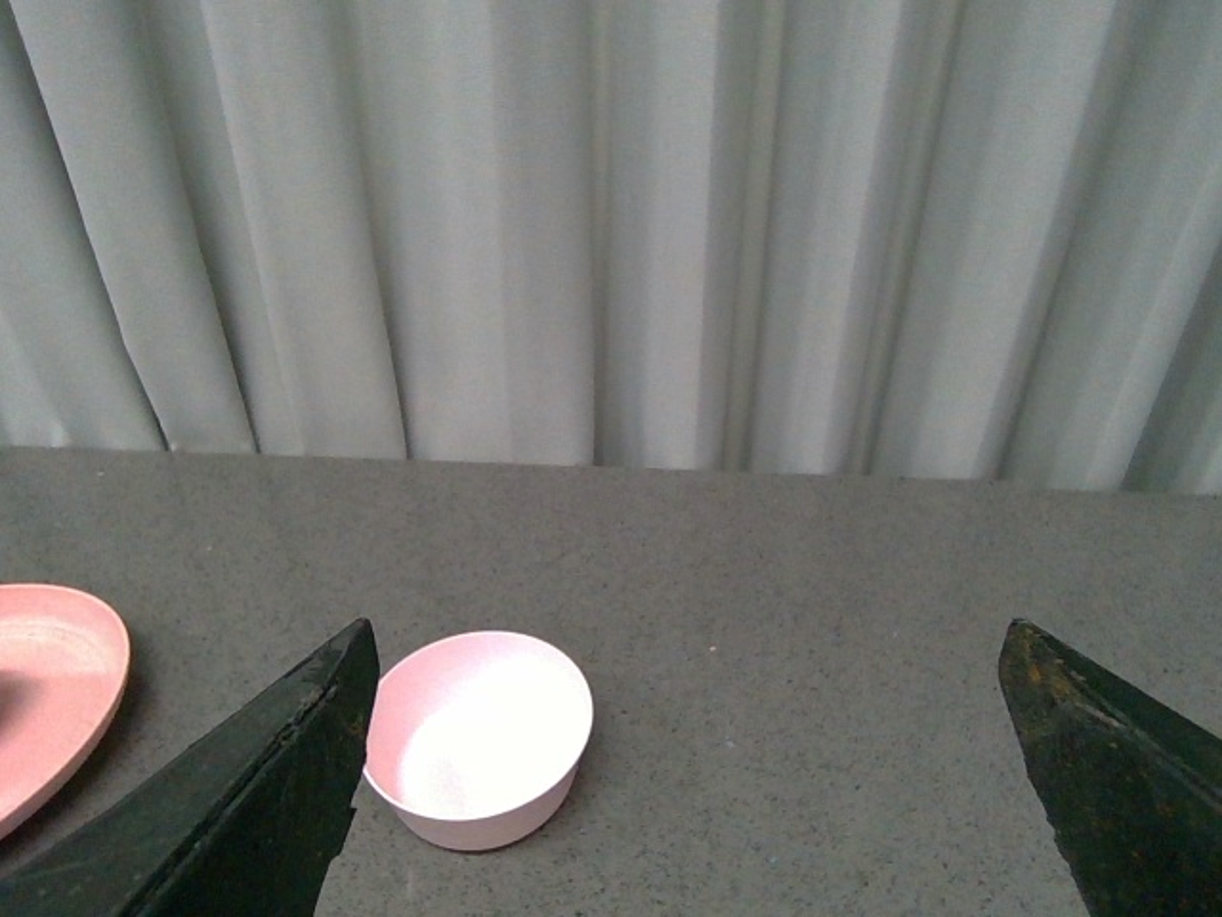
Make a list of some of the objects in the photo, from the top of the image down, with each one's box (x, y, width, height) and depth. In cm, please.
- gray curtain: [0, 0, 1222, 491], 63.6 cm
- pink plate: [0, 585, 130, 252], 48.6 cm
- pink bowl: [365, 630, 227, 220], 43.7 cm

